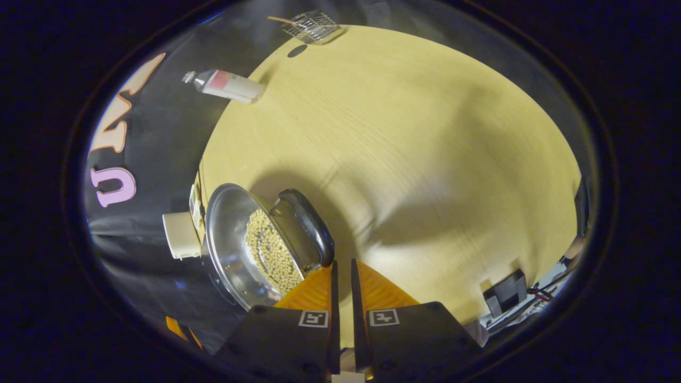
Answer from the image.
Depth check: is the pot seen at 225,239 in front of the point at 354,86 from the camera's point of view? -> no
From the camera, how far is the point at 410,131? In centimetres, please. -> 15.6 cm
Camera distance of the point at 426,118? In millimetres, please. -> 146 mm
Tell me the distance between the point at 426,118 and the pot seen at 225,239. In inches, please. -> 14.7 in
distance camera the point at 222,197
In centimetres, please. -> 21.8 cm
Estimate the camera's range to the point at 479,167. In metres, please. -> 0.124 m
